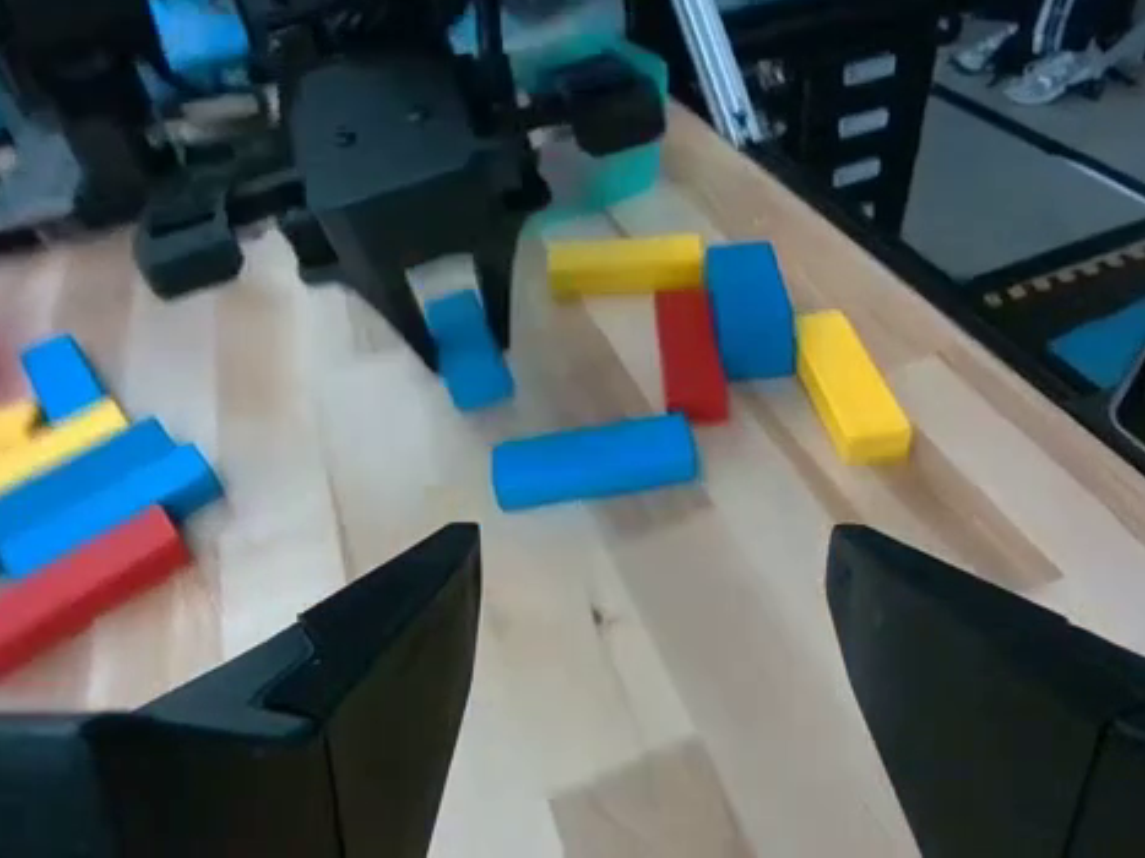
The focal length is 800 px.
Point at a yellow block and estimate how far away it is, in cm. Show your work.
Pixel: (839, 376)
Opposite edges: (814, 407), (879, 372)
Span in pixels = sqrt((879 - 814)**2 + (407 - 372)**2) = 74 px
Actual span ~ 2.9 cm
Depth = focal length * actual span / span in pixels = 800 * 2.9 / 74 = 31.4 cm
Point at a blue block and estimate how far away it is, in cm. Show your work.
Pixel: (633, 454)
Opposite edges: (492, 480), (695, 444)
Span in pixels = sqrt((695 - 492)**2 + (480 - 444)**2) = 206 px
Actual span ~ 7.5 cm
Depth = focal length * actual span / span in pixels = 800 * 7.5 / 206 = 29.1 cm
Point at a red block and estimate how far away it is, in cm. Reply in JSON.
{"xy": [45, 609], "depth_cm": 26.8}
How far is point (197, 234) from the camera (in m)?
0.25
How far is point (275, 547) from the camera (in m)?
0.30
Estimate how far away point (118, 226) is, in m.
0.50
